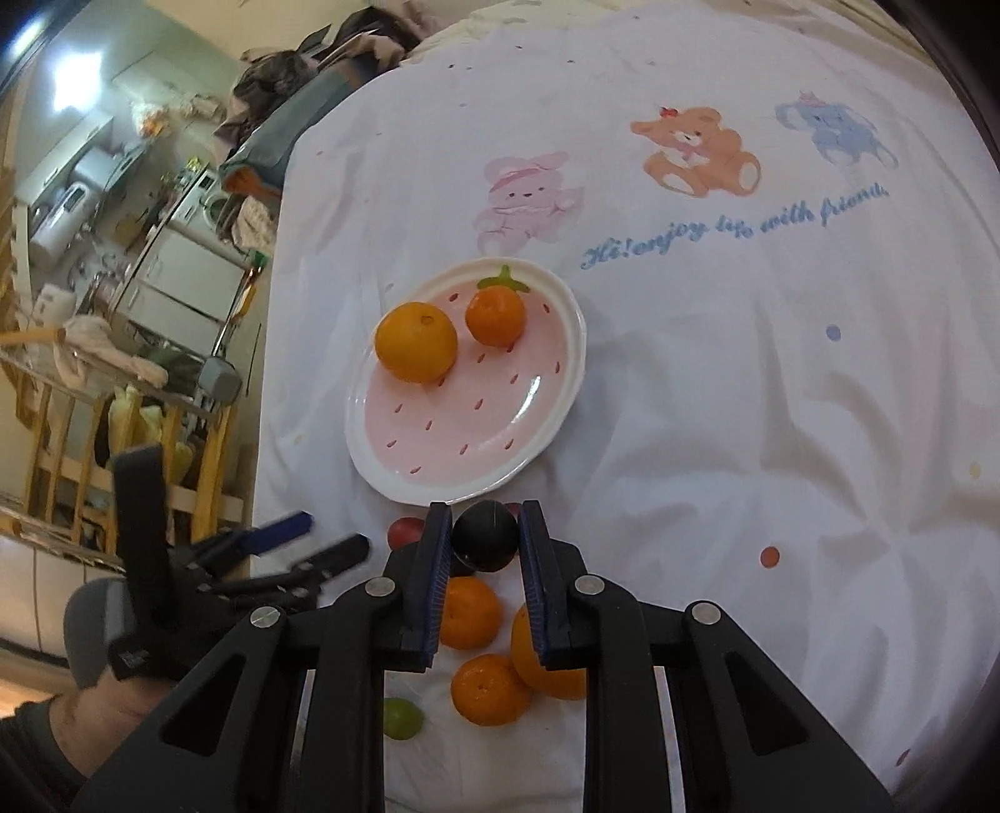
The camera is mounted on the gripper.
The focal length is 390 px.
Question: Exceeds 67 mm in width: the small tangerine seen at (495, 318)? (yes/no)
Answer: No

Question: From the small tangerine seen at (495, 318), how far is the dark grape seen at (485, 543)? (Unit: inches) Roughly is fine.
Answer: ~7 in

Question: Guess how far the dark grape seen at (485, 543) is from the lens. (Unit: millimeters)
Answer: ~111 mm

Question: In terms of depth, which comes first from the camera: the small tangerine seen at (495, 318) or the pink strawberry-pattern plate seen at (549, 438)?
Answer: The pink strawberry-pattern plate

